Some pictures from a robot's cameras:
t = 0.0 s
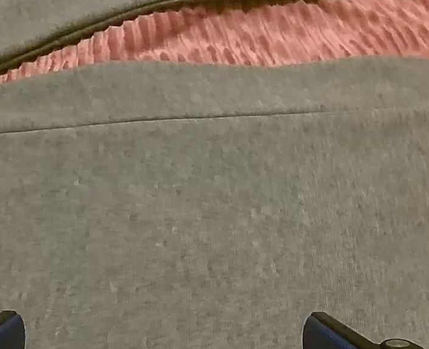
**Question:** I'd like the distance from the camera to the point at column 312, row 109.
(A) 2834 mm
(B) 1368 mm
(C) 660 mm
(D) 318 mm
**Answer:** D

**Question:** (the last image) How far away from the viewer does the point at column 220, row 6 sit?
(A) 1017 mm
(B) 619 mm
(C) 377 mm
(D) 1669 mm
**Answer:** C

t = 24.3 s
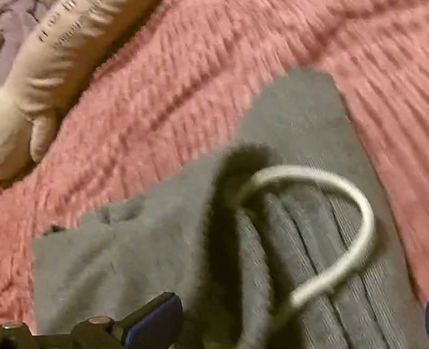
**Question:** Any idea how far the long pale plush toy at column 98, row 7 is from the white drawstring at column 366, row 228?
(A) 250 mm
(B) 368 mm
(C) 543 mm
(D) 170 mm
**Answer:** C

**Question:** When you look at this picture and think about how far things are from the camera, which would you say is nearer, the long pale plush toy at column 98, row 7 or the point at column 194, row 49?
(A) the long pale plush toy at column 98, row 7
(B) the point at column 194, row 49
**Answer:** B

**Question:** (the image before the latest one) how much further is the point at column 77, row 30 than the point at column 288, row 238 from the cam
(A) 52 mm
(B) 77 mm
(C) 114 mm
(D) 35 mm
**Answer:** B

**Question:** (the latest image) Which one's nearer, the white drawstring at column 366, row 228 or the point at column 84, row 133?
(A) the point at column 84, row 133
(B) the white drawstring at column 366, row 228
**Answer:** B

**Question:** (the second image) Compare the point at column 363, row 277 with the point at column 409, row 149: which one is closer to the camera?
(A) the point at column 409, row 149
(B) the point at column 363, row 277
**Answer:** B

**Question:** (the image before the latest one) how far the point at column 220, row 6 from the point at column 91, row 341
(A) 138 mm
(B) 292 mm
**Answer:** B

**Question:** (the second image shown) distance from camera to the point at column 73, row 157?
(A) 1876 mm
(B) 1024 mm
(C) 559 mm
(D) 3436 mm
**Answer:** C

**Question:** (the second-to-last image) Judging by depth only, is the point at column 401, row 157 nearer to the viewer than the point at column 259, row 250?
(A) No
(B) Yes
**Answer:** A

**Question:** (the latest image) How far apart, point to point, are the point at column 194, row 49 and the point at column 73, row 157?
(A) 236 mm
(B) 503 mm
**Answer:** A

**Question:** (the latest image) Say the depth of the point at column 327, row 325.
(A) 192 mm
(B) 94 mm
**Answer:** A

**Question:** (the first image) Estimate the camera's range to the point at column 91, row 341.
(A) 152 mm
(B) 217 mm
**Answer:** B

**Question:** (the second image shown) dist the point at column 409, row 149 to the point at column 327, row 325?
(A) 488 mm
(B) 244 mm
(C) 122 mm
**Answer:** C

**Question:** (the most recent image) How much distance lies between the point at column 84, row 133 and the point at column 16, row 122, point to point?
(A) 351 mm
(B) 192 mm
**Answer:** B

